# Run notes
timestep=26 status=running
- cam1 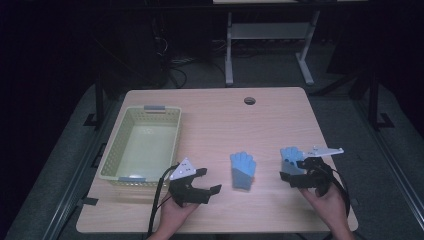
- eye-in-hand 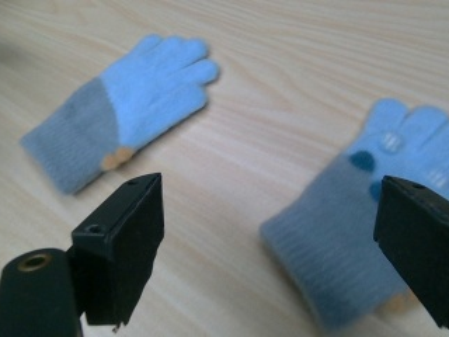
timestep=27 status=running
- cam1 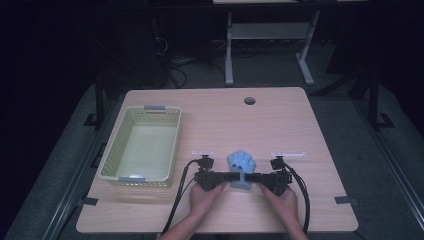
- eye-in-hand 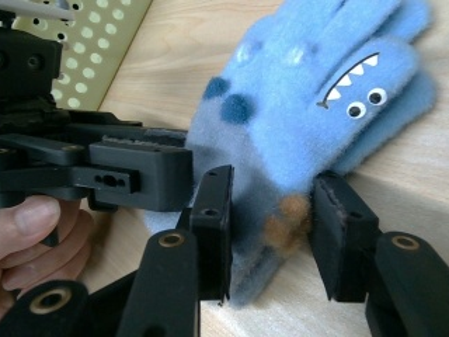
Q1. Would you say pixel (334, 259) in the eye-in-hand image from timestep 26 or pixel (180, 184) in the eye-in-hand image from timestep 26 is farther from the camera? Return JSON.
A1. {"value": "pixel (180, 184) in the eye-in-hand image from timestep 26"}

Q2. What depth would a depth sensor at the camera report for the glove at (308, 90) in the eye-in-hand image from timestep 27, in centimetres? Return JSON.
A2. {"value_cm": 10.9}

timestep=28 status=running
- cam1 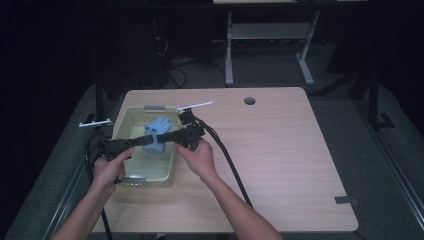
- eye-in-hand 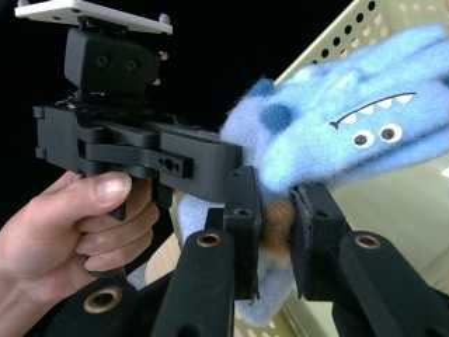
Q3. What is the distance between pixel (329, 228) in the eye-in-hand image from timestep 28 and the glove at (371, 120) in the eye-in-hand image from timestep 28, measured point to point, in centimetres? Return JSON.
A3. {"value_cm": 5.2}

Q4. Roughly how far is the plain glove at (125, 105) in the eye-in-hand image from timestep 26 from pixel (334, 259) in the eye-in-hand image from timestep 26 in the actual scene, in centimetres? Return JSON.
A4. {"value_cm": 15.4}

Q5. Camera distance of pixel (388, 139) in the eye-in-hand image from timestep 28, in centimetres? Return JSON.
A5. {"value_cm": 10.1}

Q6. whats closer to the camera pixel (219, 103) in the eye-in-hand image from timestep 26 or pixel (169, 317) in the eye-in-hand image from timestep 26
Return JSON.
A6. {"value": "pixel (169, 317) in the eye-in-hand image from timestep 26"}

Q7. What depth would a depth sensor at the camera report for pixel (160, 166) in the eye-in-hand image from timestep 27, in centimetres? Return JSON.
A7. {"value_cm": 10.9}

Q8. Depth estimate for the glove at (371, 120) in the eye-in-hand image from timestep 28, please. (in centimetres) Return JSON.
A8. {"value_cm": 10.4}

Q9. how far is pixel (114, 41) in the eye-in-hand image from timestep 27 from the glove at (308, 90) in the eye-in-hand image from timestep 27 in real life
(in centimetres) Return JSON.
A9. {"value_cm": 23.9}

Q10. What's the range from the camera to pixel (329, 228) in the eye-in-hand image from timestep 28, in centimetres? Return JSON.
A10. {"value_cm": 7.1}

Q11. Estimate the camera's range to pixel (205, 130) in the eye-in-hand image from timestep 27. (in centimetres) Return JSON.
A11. {"value_cm": 12.9}

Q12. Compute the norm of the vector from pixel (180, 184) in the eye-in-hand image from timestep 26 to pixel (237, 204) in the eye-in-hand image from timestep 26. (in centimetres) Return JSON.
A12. {"value_cm": 3.7}

